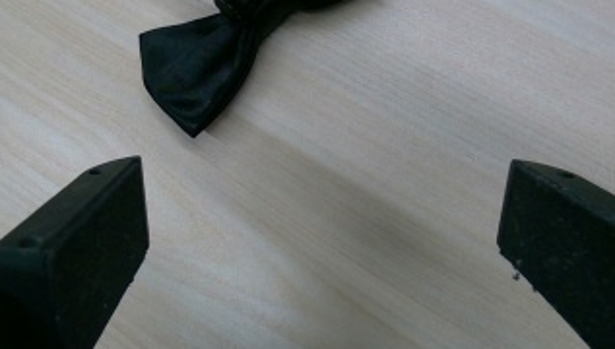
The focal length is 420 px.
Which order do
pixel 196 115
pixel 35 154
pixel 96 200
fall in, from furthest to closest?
pixel 35 154 > pixel 196 115 > pixel 96 200

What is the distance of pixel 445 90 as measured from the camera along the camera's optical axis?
15.2cm

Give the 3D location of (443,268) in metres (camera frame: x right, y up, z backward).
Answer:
(0.047, -0.032, -0.150)

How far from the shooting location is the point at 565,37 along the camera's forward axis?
150 millimetres

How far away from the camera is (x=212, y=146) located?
0.16m

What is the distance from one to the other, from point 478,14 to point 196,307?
5.84 inches

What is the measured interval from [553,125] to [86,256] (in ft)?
0.49

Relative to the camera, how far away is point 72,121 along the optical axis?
0.532 feet

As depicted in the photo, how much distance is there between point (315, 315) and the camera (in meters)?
0.15

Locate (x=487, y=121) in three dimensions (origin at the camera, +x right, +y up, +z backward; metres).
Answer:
(0.063, 0.019, -0.151)

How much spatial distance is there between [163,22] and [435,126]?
112 millimetres

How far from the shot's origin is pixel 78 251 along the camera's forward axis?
0.07 metres

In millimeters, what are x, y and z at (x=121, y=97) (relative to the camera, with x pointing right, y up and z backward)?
(-74, 30, -161)

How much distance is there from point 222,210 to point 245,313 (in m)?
0.04

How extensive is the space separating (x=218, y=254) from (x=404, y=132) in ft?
0.27

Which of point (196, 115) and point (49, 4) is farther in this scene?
point (49, 4)

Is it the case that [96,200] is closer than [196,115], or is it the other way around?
[96,200]

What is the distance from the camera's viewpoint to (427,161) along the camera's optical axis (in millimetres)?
152

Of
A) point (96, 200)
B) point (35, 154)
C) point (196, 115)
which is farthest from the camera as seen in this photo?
point (35, 154)

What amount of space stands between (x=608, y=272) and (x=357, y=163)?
90mm

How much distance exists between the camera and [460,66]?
152 millimetres

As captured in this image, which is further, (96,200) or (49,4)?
(49,4)

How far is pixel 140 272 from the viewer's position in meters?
0.16
